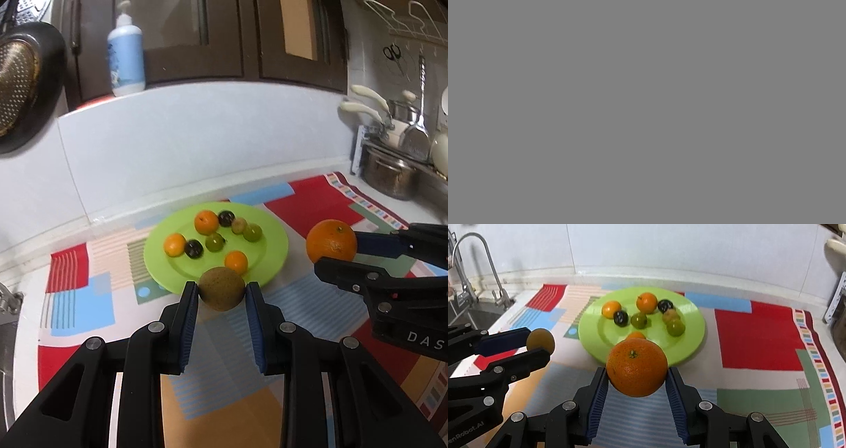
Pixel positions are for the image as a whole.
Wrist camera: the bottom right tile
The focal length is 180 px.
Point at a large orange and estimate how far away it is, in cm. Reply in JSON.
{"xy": [637, 369], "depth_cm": 10.2}
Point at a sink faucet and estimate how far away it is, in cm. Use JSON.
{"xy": [502, 295], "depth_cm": 41.5}
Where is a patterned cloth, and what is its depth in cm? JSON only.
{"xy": [760, 338], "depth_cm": 28.1}
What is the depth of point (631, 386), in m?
0.103
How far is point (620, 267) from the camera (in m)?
0.400
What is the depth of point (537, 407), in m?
0.202
